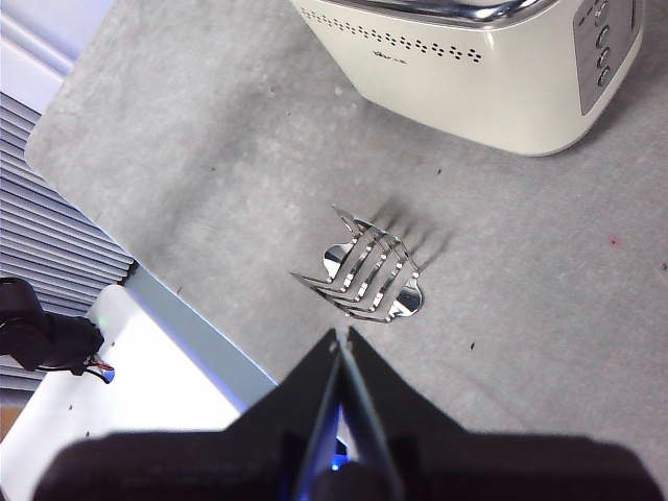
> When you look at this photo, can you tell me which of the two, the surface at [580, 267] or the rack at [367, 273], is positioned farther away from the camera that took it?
The rack at [367, 273]
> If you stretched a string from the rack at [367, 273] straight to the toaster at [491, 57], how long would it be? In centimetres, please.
About 22.5 cm
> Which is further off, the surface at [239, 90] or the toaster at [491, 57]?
The surface at [239, 90]
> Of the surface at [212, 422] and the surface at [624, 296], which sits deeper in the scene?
The surface at [212, 422]
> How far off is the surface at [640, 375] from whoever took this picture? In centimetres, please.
About 32.4 cm
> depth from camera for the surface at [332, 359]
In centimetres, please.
About 10.7 cm
